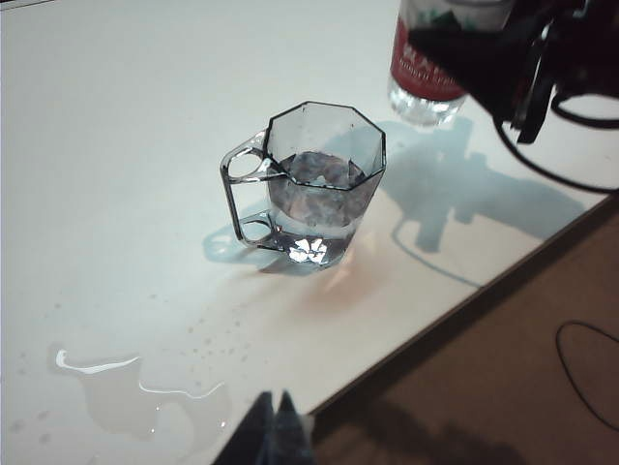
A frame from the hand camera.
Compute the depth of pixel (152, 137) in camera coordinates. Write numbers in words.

Forty-one centimetres.

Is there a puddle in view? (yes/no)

Yes.

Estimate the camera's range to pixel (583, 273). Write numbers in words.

One hundred ten centimetres.

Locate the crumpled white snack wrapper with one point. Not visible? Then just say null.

null

